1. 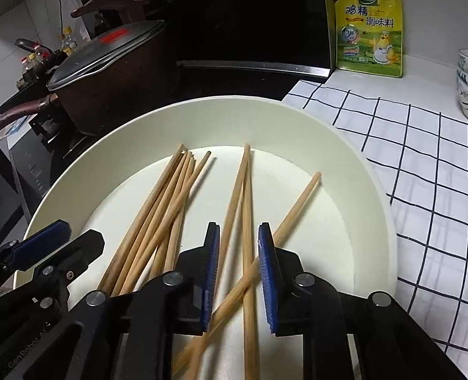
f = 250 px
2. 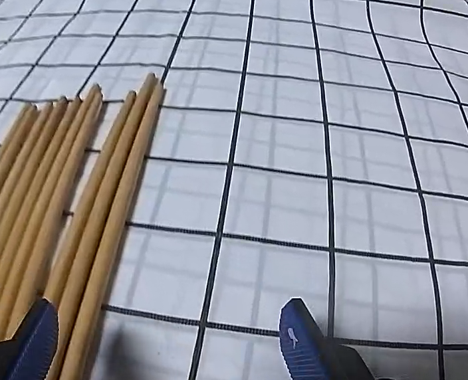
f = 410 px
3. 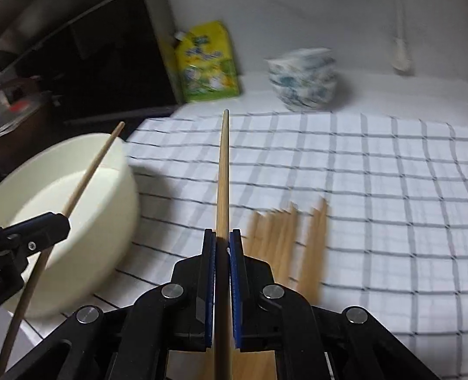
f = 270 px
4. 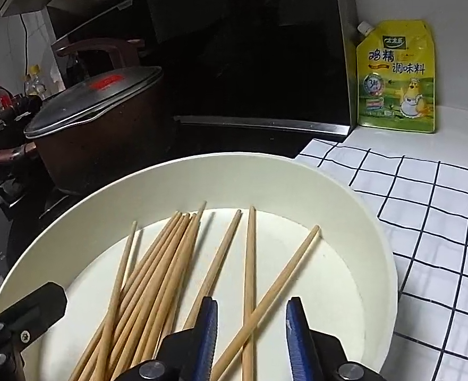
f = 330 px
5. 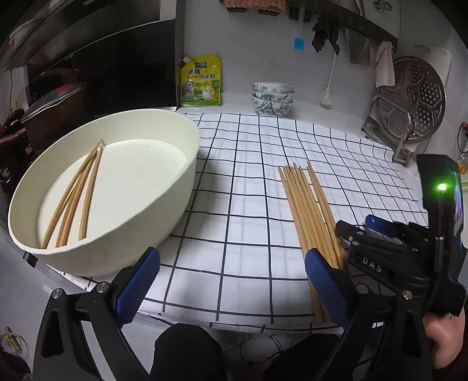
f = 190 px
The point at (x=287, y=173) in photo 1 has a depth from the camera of 22.5 cm.
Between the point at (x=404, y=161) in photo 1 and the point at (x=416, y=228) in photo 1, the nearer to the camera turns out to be the point at (x=416, y=228) in photo 1.
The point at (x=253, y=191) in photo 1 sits 22.2 cm from the camera.
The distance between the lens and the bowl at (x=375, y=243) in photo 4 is 17.9 cm.
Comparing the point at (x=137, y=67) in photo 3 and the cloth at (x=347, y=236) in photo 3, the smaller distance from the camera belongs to the cloth at (x=347, y=236) in photo 3.
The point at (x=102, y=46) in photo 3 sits 51.7 cm from the camera.
